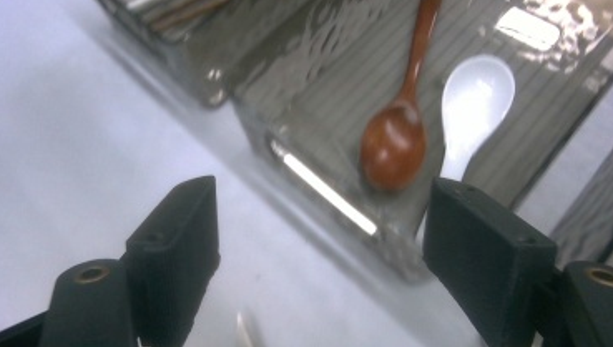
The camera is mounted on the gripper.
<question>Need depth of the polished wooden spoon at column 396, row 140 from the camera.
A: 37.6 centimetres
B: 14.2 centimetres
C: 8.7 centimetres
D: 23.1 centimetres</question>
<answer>D</answer>
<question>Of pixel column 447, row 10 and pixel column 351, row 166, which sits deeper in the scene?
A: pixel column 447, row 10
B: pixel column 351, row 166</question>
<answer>A</answer>
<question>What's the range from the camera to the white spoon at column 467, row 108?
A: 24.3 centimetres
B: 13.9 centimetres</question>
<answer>A</answer>
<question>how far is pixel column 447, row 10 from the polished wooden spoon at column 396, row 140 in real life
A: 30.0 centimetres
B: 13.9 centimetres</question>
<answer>B</answer>
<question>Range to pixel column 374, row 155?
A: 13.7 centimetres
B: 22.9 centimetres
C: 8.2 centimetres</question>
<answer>B</answer>
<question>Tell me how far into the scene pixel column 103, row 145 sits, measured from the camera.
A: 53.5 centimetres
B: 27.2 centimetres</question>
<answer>B</answer>
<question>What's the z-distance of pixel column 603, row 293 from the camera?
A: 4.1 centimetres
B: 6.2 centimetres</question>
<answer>B</answer>
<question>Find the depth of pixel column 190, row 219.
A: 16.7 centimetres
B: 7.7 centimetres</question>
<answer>B</answer>
